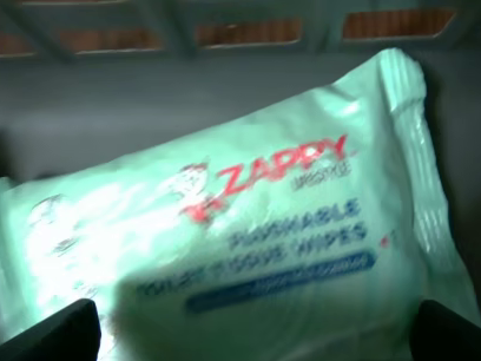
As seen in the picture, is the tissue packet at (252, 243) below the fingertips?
No.

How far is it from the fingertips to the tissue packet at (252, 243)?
I'd put it at 0.019 metres.

